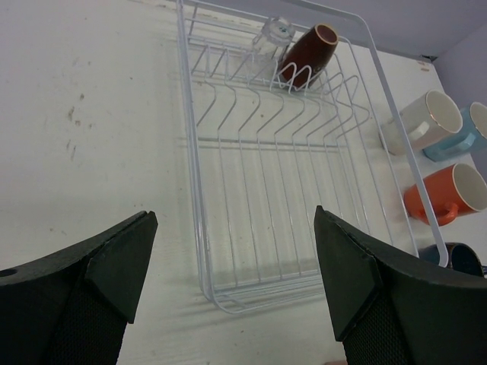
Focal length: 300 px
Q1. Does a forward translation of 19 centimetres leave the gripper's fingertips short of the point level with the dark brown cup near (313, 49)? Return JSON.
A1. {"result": true}

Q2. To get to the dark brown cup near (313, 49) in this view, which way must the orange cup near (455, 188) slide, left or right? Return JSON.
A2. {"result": "left"}

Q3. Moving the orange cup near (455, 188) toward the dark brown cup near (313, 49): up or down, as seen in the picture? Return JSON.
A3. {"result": "up"}

